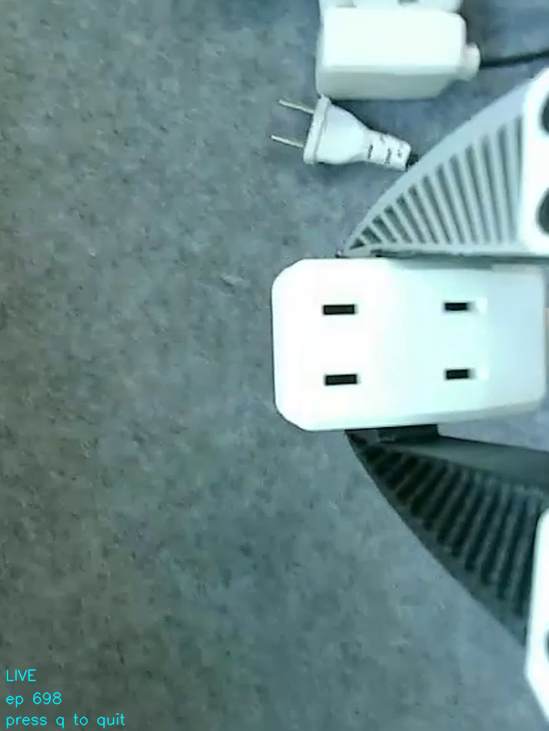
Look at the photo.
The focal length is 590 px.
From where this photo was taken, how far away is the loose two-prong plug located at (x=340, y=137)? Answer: 21.5 cm
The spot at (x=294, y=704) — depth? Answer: 27.6 cm
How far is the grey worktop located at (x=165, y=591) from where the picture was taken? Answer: 26.7 cm
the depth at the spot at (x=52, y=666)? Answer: 27.7 cm
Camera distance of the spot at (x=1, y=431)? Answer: 25.5 cm
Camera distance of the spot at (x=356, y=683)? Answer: 27.2 cm
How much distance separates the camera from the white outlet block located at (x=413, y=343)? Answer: 11.3 cm
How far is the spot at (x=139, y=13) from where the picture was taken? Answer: 22.0 cm
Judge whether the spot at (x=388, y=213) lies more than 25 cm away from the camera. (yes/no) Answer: no
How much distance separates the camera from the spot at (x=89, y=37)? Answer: 22.3 cm
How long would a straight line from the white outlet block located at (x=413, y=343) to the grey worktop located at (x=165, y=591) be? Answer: 20.2 cm
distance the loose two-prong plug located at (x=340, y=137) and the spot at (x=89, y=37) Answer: 10.1 cm
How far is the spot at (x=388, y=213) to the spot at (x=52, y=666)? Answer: 26.7 cm
